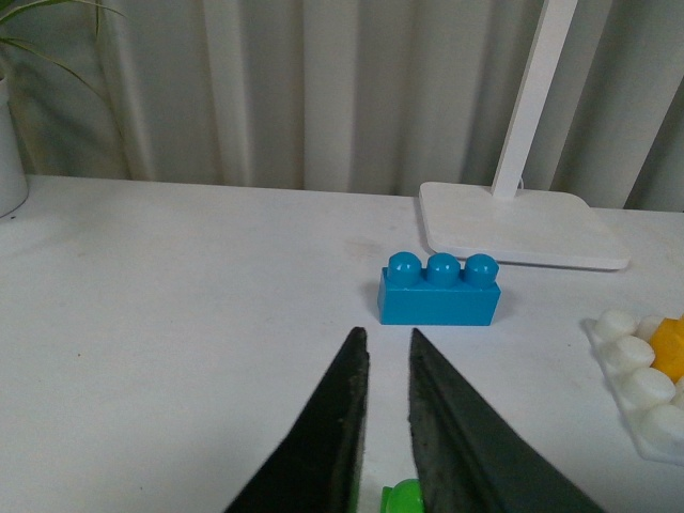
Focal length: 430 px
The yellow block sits 32.0 cm from the gripper's fingertips.
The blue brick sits 25.8 cm from the gripper's fingertips.
